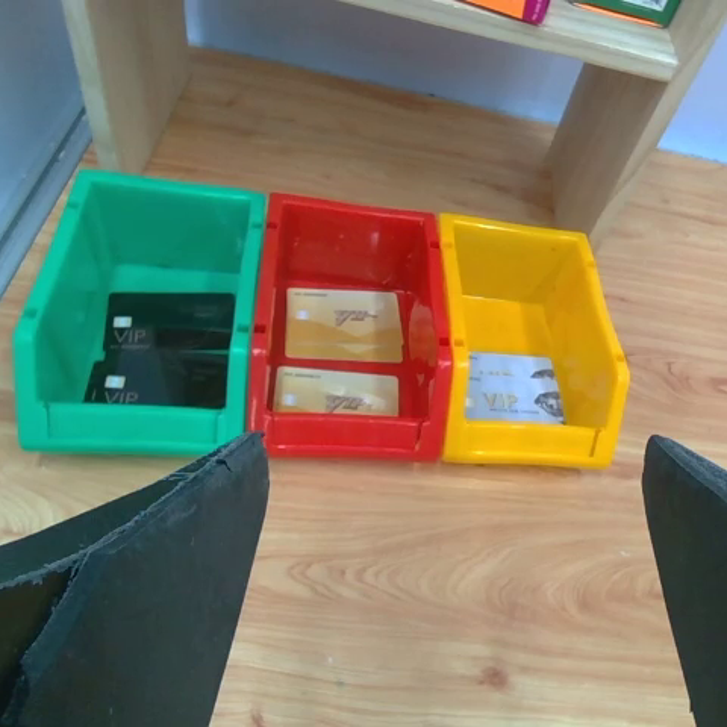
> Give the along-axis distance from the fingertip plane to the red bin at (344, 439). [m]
Looks like 0.141 m.
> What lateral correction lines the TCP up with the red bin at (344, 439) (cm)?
Just about 7.1 cm left.
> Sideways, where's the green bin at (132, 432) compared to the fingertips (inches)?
My estimate is 7.4 in left.
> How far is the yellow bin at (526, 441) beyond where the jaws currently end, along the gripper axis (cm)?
Close to 15.4 cm.
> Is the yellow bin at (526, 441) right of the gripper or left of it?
Right, no doubt.
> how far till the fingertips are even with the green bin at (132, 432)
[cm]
I'd say 12.6 cm.
